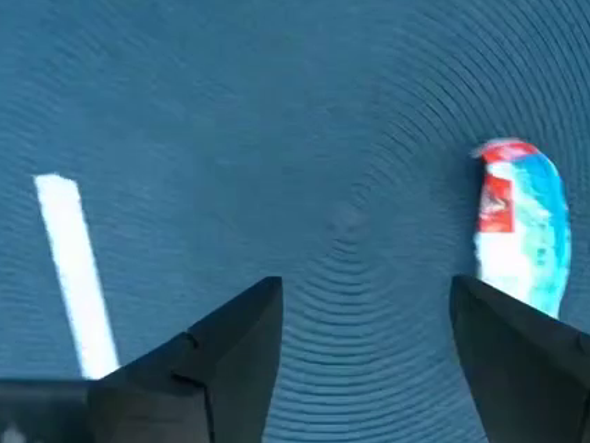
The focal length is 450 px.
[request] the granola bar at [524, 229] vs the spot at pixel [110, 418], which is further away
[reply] the granola bar at [524, 229]
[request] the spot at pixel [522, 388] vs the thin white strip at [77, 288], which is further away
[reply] the thin white strip at [77, 288]
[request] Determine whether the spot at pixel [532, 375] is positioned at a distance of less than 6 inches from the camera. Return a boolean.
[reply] true
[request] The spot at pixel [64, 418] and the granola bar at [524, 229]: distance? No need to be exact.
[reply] approx. 8 inches
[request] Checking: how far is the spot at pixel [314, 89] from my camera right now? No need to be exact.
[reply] approx. 8 inches
